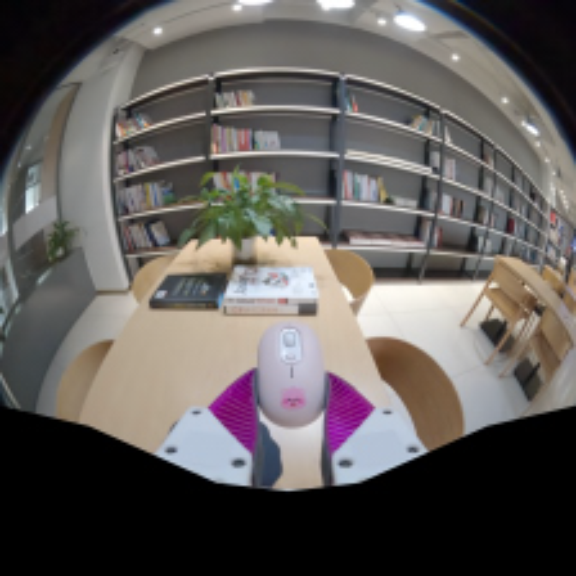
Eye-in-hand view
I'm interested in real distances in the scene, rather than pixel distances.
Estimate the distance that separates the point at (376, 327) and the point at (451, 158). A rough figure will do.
About 2.2 metres
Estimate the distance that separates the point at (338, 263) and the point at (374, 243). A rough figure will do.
About 1.2 metres
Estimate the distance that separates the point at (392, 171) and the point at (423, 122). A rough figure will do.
About 0.7 metres
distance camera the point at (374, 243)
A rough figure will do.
About 2.1 metres
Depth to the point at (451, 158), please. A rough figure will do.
About 1.8 metres
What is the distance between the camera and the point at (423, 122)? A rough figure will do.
About 1.4 metres
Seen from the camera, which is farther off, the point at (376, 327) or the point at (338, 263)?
The point at (376, 327)
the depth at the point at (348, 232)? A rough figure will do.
About 2.3 metres
